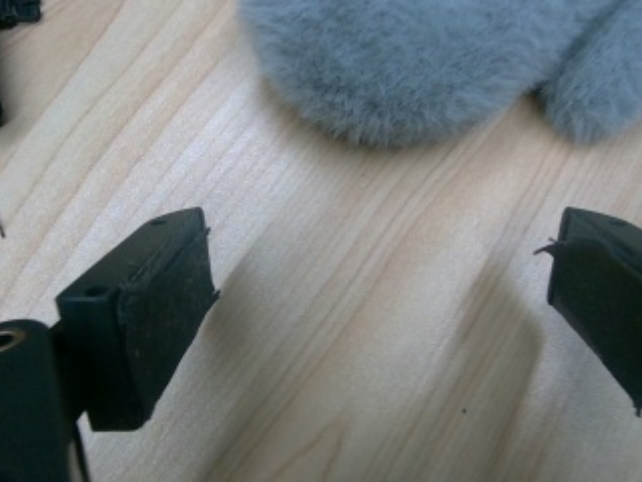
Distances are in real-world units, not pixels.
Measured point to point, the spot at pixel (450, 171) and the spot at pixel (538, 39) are 1.5 inches apart.
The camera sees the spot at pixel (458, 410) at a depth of 3.8 inches.
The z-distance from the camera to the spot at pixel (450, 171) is 4.6 inches.
